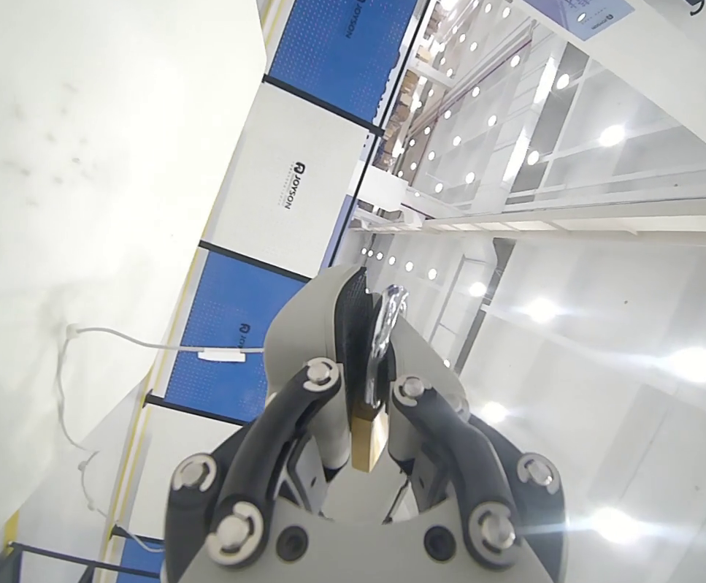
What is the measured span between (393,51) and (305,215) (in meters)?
1.410

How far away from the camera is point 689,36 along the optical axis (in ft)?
6.969

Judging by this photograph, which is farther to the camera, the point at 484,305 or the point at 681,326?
the point at 484,305

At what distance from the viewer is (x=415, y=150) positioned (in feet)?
27.158

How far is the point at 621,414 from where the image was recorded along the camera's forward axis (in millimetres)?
4910

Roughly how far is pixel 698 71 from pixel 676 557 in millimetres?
5792

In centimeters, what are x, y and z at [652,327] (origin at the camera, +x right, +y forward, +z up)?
(445.4, 478.6, -53.2)

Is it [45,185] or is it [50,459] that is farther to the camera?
[50,459]

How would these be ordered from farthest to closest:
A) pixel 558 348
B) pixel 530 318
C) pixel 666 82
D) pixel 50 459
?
pixel 530 318
pixel 558 348
pixel 666 82
pixel 50 459

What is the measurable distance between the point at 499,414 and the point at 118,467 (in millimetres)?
5995

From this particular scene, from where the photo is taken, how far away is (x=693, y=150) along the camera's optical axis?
4.285 meters

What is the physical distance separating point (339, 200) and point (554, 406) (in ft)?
17.373

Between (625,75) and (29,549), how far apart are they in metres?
5.238

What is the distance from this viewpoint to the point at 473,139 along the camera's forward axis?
7.688 meters

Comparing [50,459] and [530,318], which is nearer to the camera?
[50,459]

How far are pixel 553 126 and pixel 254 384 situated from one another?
6921mm

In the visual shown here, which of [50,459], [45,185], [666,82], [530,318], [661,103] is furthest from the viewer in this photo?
[530,318]

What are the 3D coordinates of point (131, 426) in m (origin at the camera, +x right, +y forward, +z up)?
(-1.979, 3.132, -1.202)

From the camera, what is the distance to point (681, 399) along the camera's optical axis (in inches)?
169.49

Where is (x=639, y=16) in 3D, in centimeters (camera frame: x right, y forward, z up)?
(199.2, 219.2, 192.9)

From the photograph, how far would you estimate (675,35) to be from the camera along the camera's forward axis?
2.172m

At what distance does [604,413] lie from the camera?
5.096 m

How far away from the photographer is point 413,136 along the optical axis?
8217 mm
